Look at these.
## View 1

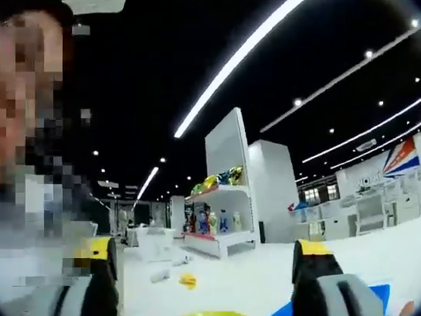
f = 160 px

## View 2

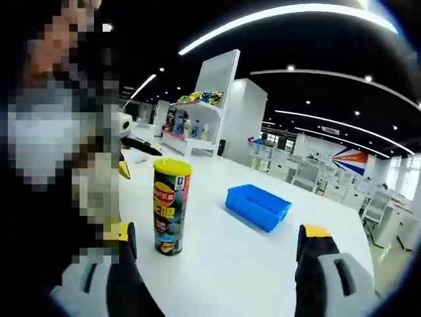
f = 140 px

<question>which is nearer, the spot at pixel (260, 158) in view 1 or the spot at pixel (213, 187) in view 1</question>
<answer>spot at pixel (213, 187) in view 1</answer>
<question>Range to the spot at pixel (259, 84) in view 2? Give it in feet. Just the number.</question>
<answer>11.5</answer>
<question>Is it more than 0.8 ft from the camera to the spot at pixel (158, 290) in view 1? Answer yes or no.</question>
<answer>Yes</answer>
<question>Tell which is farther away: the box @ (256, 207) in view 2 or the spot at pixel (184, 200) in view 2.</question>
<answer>box @ (256, 207) in view 2</answer>
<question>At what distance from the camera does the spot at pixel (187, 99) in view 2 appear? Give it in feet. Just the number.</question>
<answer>5.0</answer>
